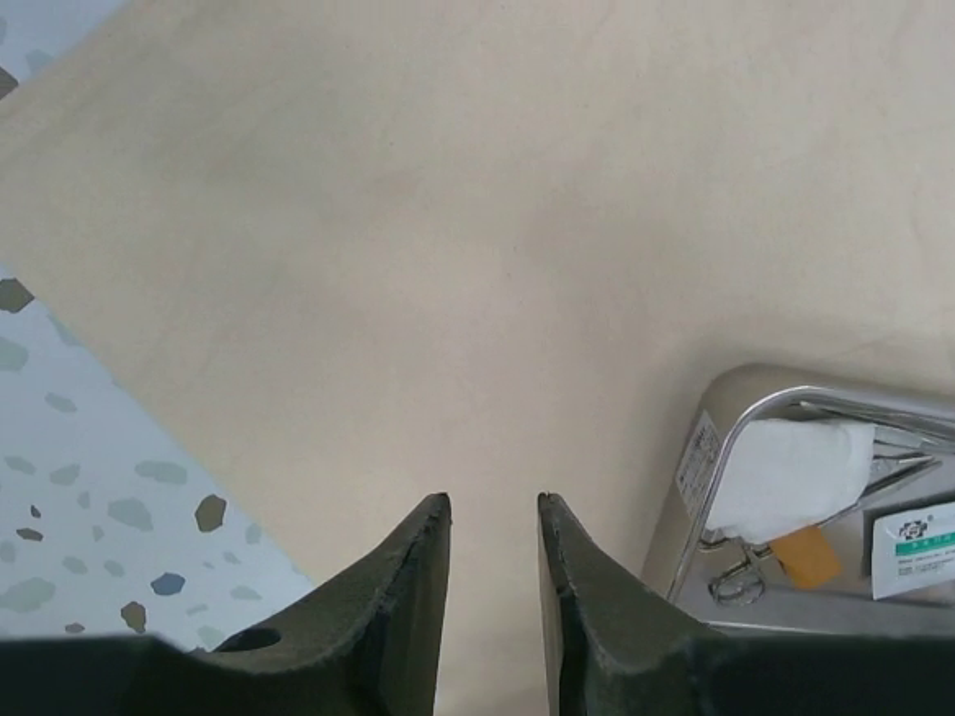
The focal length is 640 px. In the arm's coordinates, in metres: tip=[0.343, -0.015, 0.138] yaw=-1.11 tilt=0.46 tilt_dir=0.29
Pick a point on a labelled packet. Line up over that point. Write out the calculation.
Labelled packet: pixel (939, 543)
Spot straight below the gripper: (481, 344)
Offset right in the image: about 0.234 m
Offset up in the image: about -0.112 m
Image right, in the arm's axes = (cos(yaw), sin(yaw)) = (cos(-1.11), sin(-1.11)) = (0.445, -0.896)
Image up, in the arm's axes = (-sin(yaw), cos(yaw)) = (0.896, 0.445)
Move = offset right * image right + offset up * image up = 0.234 * (0.445, -0.896) + (-0.112) * (0.896, 0.445) = (0.004, -0.260) m
Goal = tip + move = (0.343, -0.015) + (0.004, -0.260) = (0.347, -0.275) m
Length of the move = sqrt(0.004^2 + (-0.260)^2) = 0.260 m
Lined up before moving (within 0.02 m)? 0.260 >= 0.02, so no
